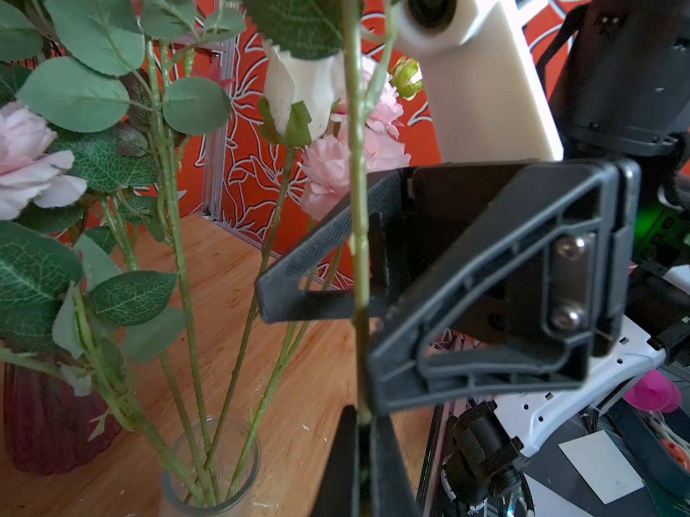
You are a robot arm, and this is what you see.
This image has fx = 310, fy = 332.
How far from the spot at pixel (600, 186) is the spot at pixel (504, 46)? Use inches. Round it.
I'd say 2in.
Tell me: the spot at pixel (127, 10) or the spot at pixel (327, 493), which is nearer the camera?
The spot at pixel (327, 493) is in front.
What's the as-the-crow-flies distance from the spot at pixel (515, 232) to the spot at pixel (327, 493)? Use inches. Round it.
3in
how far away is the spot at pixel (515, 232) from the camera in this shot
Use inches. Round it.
Somewhere near 3in.
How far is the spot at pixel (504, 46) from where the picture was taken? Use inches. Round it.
Its depth is about 4in.
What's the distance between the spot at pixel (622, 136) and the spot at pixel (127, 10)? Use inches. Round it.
Estimated: 9in.
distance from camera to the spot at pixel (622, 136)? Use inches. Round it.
Approximately 5in.
